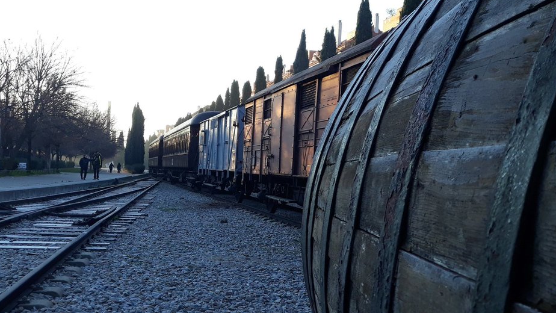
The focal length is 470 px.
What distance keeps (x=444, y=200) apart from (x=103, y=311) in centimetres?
402

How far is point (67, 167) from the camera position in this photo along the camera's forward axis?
66.1 meters

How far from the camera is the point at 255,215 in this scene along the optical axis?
40.3ft

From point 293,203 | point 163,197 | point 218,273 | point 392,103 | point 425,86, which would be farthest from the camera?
point 163,197

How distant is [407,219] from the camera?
1.12 metres

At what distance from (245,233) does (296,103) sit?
10.1 ft

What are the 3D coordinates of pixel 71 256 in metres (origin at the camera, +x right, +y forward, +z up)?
(-2.82, 6.42, -1.37)

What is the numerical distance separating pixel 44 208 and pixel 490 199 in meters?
13.1

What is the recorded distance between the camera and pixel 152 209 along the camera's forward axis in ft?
45.7

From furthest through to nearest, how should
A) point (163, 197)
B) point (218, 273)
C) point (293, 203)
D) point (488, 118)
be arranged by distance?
point (163, 197), point (293, 203), point (218, 273), point (488, 118)

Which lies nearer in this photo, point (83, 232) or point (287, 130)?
point (83, 232)

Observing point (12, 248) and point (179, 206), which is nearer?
point (12, 248)

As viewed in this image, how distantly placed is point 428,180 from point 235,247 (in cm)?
695

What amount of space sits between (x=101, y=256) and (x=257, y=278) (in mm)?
2456

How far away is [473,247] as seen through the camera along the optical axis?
867mm

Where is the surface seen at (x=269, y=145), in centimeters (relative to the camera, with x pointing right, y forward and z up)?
(-22, 1191, 26)

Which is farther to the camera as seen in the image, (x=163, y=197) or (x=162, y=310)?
(x=163, y=197)

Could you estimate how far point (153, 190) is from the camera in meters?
23.8

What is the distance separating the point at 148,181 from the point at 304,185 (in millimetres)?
30917

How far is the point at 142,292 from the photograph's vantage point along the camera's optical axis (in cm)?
492

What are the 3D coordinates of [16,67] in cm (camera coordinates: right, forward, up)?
(-1763, 3197, 598)

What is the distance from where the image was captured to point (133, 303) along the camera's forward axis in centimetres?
454

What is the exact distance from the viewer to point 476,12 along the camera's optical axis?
123cm
